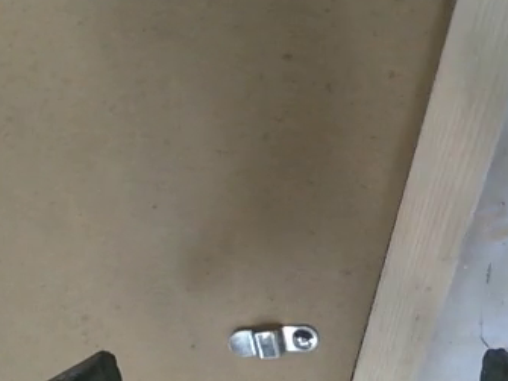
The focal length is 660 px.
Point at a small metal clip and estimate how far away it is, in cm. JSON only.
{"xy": [272, 343], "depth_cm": 18.3}
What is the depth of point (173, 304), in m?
0.183
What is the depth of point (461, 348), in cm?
17.3
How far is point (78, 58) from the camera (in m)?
0.156
